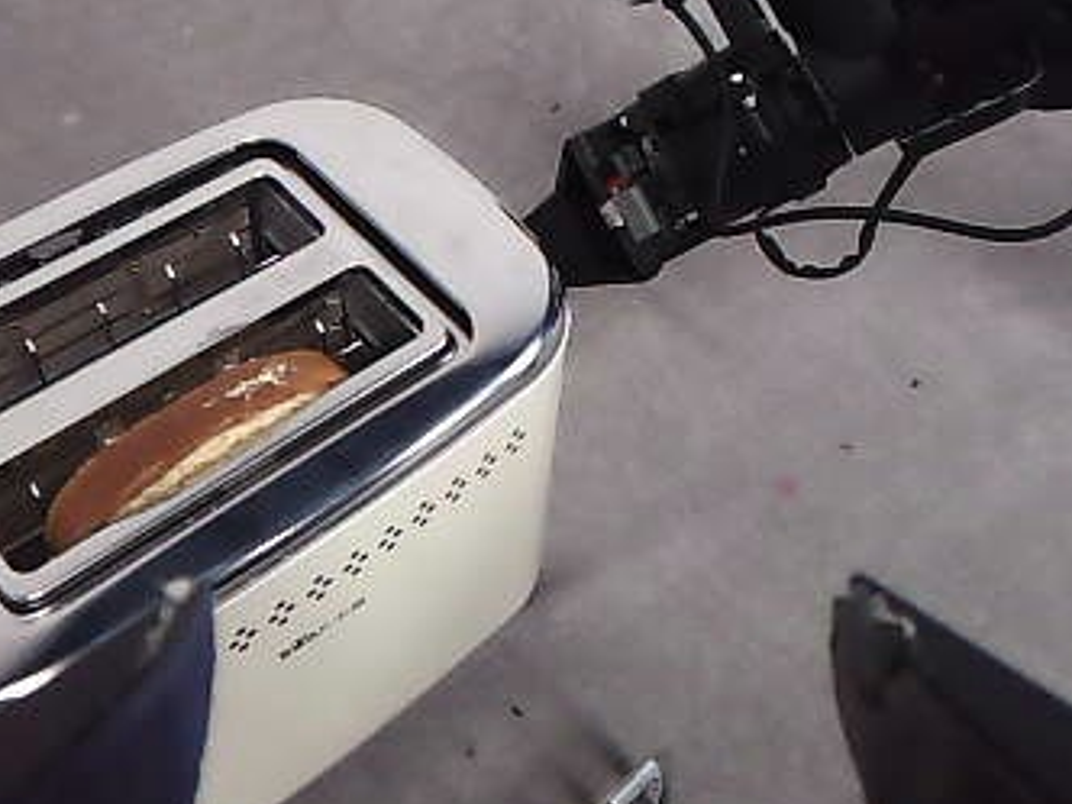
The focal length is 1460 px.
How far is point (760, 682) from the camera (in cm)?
58.3
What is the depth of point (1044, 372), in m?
0.69
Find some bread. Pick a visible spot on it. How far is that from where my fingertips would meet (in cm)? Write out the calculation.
Where the fingertips would meet: at (527, 630), depth: about 13.3 cm
Bread: at (214, 421), depth: about 42.3 cm
Forward = object depth - fingertip depth = 42.3 - 13.3 = 29.0 cm
Right of the fingertips: about -9.0 cm
Down from the fingertips: about -0.2 cm
Distance = sqrt(forward^2 + right^2 + down^2) = sqrt(29.0^2 + (-9.0)^2 + (-0.2)^2) = 30.4 cm
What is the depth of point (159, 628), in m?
0.12
